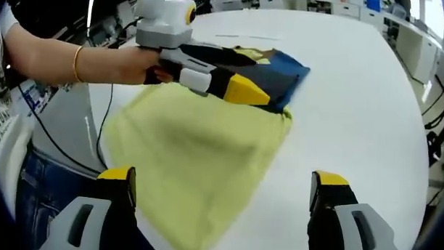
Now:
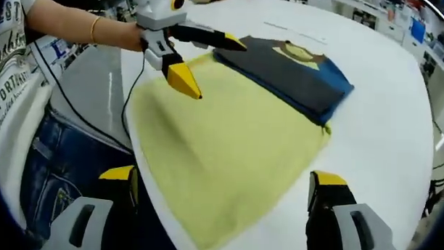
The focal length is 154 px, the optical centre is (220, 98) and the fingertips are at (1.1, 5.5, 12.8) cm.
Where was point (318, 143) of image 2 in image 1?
[280, 130]
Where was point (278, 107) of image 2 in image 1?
[233, 108]
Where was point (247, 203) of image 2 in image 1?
[221, 203]
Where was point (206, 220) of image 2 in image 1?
[185, 227]
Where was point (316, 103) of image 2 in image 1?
[270, 94]
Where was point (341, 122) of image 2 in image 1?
[301, 105]
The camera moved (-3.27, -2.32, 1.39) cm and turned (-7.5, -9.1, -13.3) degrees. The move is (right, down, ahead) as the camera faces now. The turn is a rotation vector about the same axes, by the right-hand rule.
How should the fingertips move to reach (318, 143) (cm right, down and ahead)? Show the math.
Match in image 1: (280, 130)
Lens distortion: too large to triangulate
Depth ≈ 18.3 cm
Right of the camera ≈ 14.2 cm
Down from the camera ≈ 6.4 cm
Offset = (right, down, depth) - fingertips = (14.2, 6.4, 18.3) - (1.1, 5.5, 12.8) = (13.1, 0.9, 5.5) cm
Between the fingers? no
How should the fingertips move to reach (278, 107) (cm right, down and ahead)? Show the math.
Match in image 1: (233, 108)
Lens distortion: too large to triangulate
Depth ≈ 24.4 cm
Right of the camera ≈ 9.8 cm
Down from the camera ≈ 1.5 cm
Offset = (right, down, depth) - fingertips = (9.8, 1.5, 24.4) - (1.1, 5.5, 12.8) = (8.7, -4.0, 11.6) cm
Between the fingers? no
